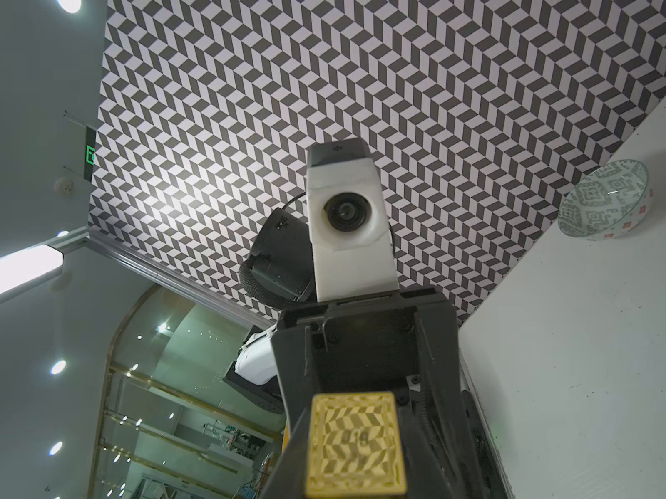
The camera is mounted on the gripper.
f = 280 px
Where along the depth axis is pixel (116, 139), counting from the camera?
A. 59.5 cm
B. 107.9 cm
A.
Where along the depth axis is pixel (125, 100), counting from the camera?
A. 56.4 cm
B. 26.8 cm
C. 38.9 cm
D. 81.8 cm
A.
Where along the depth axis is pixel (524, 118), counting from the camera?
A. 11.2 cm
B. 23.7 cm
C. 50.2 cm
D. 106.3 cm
C.
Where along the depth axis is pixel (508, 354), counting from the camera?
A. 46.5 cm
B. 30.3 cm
A.
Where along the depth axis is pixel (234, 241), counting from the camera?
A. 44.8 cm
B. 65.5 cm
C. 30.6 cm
B.
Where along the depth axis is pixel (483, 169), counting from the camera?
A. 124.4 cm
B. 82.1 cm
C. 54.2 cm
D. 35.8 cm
C.
